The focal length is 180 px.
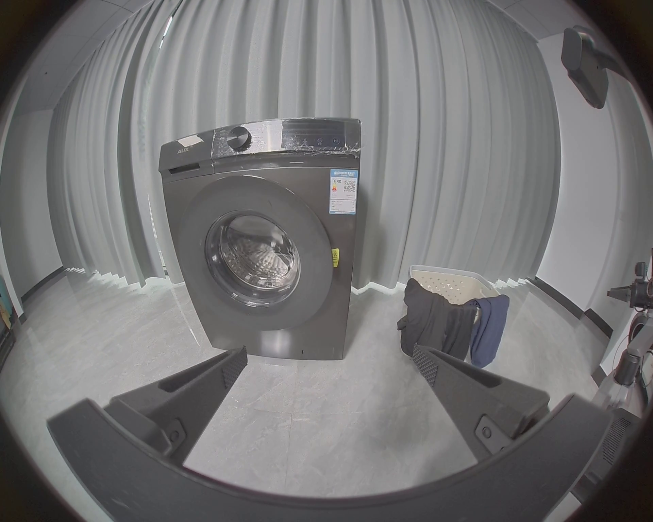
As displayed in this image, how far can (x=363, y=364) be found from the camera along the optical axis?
66.8 centimetres

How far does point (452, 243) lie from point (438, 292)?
1.674 feet

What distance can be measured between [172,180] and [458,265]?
164.7 centimetres

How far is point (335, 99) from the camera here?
28.11 inches

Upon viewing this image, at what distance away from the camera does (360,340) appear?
2.608 feet

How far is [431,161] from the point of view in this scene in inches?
33.73

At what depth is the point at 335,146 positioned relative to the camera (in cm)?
36.3

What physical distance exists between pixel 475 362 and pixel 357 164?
836 mm

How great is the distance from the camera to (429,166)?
0.874 m

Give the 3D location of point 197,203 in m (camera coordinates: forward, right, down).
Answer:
(0.398, -0.342, -0.153)

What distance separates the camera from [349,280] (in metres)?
0.514

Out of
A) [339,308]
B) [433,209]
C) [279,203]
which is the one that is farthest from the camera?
[433,209]

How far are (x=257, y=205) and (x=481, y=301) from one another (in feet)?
2.537

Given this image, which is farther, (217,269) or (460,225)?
(460,225)

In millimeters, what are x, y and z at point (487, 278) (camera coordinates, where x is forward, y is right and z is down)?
(1216, 1420, 162)

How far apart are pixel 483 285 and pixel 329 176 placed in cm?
80.4

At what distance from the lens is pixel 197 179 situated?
39.5 centimetres

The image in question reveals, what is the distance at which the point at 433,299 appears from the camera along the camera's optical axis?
524 millimetres

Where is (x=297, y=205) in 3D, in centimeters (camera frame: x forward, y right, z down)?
(39.2, -6.5, -12.4)

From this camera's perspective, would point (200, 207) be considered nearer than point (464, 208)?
Yes

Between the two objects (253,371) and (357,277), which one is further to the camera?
(357,277)

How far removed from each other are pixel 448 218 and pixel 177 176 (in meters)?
1.379

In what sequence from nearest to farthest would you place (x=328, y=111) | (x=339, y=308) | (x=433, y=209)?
(x=339, y=308)
(x=328, y=111)
(x=433, y=209)
